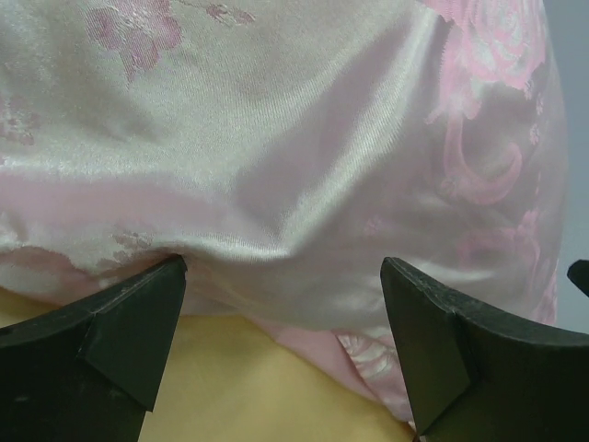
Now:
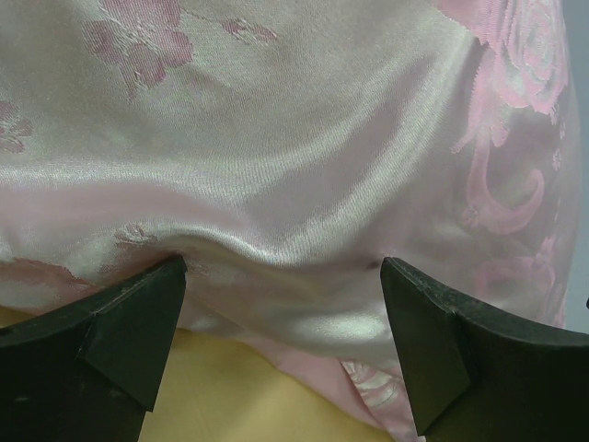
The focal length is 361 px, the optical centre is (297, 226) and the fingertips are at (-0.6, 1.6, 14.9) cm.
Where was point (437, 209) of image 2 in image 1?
[416, 180]
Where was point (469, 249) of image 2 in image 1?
[449, 219]
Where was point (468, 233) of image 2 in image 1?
[448, 203]
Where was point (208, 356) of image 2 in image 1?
[211, 332]
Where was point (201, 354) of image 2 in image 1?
[204, 331]
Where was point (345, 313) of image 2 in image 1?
[336, 286]
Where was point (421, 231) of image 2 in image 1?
[403, 201]
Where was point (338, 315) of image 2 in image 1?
[329, 289]
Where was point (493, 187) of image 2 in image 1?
[470, 159]
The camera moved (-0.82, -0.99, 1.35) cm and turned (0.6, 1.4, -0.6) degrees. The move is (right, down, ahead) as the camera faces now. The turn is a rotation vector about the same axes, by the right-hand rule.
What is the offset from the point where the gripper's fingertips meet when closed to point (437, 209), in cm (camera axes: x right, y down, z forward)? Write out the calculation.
Same point in image 1: (416, 180)
Lens distortion: small
Corrected for the turn = (416, 180) rotated by (-0.6, -1.4, 0.6) degrees = (407, 185)
Parallax in x = 407 − 437 = -30 px
Pixels from centre = 407 − 297 = 110 px
Depth = (focal length × move right − pixels from centre × move ahead) / parallax = (361 × (-0.82) − 110 × 1.35) / (-30) = (-296.02 − 148.5) / (-30) = -444.52 / (-30) = 14.8 cm
Right of the camera = (x − centre x) × depth / focal length = (437 − 297) × 14.8 / 361 = 5.7 cm
Down from the camera = (y − centre y) × depth / focal length = (209 − 226) × 14.8 / 361 = -0.7 cm
Offset = (right, down, depth) − fingertips = (5.7, -0.7, 14.8) − (-0.6, 1.6, 14.9) = (6.3, -2.3, -0.1) cm
Would closing now pinch that exact spot? no
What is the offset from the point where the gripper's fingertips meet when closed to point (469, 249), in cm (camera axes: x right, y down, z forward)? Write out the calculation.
Same point in image 1: (449, 219)
Lens distortion: small
Corrected for the turn = (449, 219) rotated by (-0.6, -1.4, 0.6) degrees = (439, 224)
Parallax in x = 439 − 469 = -30 px
Pixels from centre = 439 − 297 = 142 px
Depth = (focal length × move right − pixels from centre × move ahead) / parallax = (361 × (-0.82) − 142 × 1.35) / (-30) = (-296.02 − 191.7) / (-30) = -487.72 / (-30) = 16.3 cm
Right of the camera = (x − centre x) × depth / focal length = (469 − 297) × 16.3 / 361 = 7.8 cm
Down from the camera = (y − centre y) × depth / focal length = (249 − 226) × 16.3 / 361 = 1.0 cm
Offset = (right, down, depth) − fingertips = (7.8, 1.0, 16.3) − (-0.6, 1.6, 14.9) = (8.4, -0.6, 1.4) cm
Would closing now pinch that exact spot? no
